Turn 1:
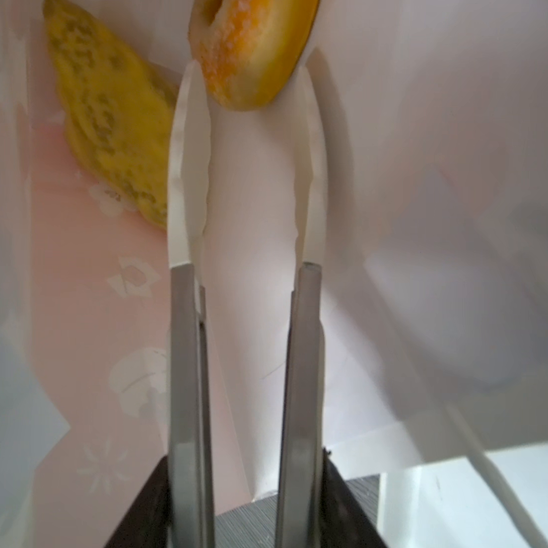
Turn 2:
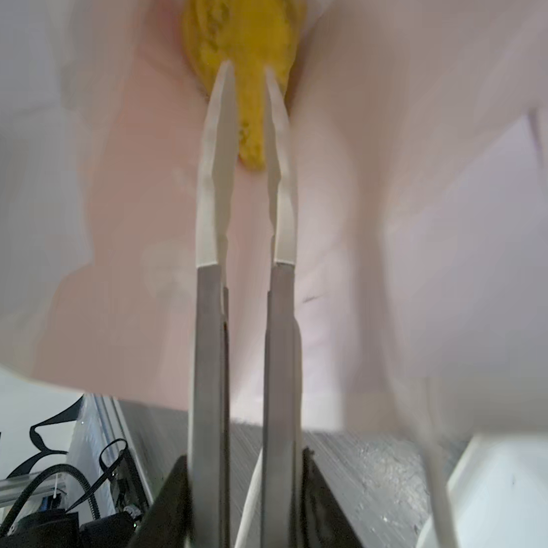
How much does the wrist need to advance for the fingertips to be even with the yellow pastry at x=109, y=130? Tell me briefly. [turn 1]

It's 140 mm.

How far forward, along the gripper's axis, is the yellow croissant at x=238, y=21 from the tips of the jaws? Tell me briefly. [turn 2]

About 138 mm.

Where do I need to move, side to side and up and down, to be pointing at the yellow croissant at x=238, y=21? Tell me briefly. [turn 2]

Move the gripper 1 mm left and 120 mm up.

